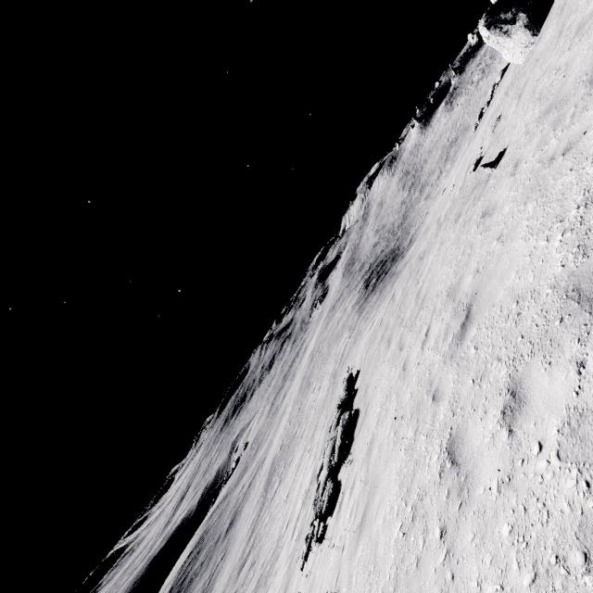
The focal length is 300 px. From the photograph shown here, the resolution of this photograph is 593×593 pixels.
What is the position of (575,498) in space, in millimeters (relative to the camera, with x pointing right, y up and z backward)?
(1768, -1282, -1877)

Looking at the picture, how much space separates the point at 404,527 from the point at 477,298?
3603mm

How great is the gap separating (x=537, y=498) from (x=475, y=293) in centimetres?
370

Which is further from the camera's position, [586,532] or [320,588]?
[320,588]

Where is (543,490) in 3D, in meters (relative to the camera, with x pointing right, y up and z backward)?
(1.77, -1.39, -2.13)

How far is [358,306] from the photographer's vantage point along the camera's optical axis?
3650 cm

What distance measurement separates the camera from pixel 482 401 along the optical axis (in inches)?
136

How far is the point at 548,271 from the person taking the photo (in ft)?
11.0

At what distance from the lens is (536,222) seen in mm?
4219

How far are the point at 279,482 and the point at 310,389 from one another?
1088 centimetres

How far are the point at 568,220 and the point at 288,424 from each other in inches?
1730

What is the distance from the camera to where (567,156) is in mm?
4238

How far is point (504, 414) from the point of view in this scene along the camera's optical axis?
9.68 feet

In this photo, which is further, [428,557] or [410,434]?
[410,434]

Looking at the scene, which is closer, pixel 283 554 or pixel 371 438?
pixel 371 438

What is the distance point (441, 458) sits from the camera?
3.76m

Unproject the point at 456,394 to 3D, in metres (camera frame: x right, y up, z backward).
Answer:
(2.25, -1.38, -4.18)

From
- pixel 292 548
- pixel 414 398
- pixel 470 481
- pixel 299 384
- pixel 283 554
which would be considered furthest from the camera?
pixel 299 384

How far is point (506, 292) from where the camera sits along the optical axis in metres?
4.12

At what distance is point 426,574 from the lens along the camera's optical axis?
9.78 feet

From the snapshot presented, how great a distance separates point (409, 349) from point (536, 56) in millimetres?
11243

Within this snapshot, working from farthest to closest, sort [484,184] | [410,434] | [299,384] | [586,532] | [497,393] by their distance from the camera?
[299,384], [484,184], [410,434], [497,393], [586,532]

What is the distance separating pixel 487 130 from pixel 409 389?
1576cm
